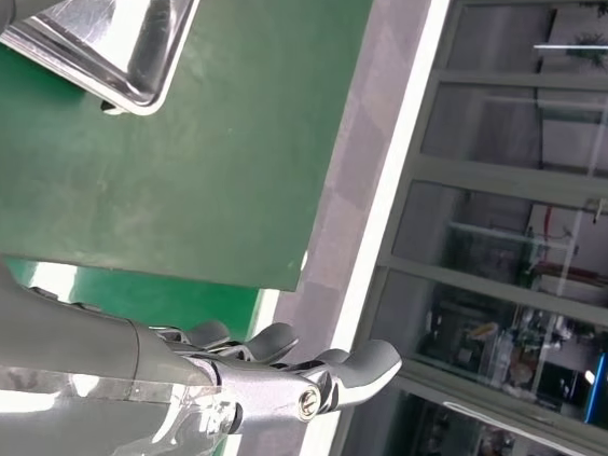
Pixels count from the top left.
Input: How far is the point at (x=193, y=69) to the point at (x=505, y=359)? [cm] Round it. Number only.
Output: 238
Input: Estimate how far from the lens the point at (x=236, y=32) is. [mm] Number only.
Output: 458
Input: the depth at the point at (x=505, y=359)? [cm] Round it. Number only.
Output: 237
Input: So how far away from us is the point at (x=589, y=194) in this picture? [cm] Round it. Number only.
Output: 229
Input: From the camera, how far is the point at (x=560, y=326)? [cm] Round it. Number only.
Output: 229
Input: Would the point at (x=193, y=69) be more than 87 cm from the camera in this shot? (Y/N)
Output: N
